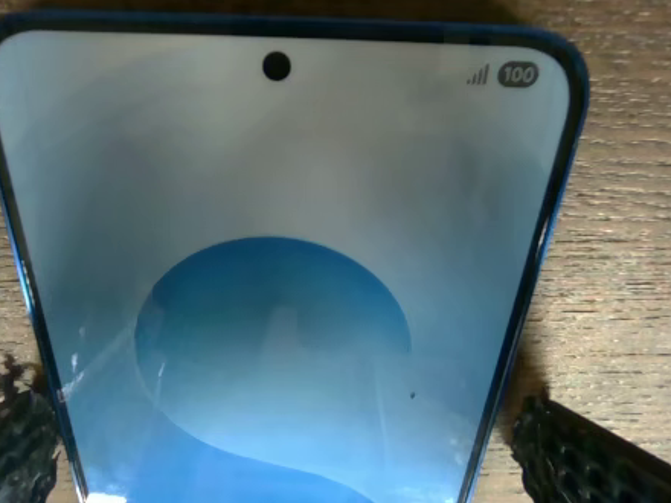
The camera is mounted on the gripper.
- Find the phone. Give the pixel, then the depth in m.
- (273, 201), 0.066m
